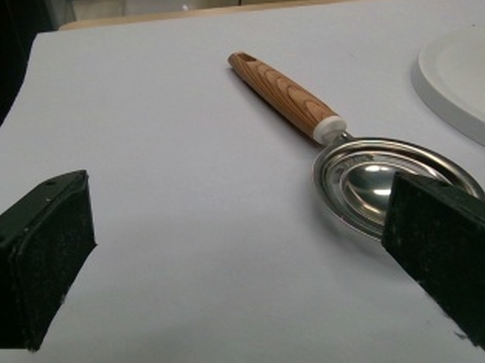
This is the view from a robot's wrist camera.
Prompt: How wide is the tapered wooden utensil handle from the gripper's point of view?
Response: 0.8 inches

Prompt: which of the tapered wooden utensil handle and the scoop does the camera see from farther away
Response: The tapered wooden utensil handle

